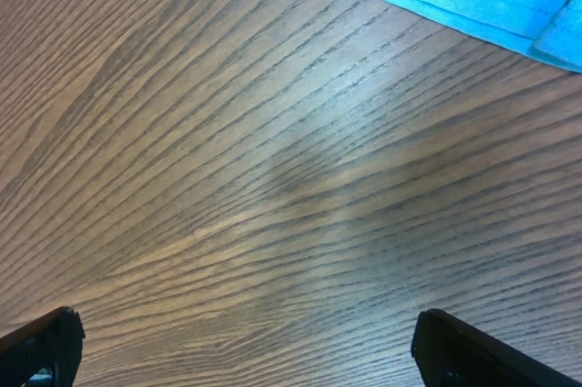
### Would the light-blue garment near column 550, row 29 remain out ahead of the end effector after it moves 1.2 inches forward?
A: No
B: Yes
B: Yes

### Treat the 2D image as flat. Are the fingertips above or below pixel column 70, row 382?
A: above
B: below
A: above

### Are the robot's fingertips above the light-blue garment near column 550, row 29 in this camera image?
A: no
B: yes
A: no

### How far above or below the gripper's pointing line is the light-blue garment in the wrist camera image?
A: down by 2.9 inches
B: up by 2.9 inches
B: up by 2.9 inches

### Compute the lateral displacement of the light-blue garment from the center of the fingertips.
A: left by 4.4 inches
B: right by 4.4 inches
B: right by 4.4 inches

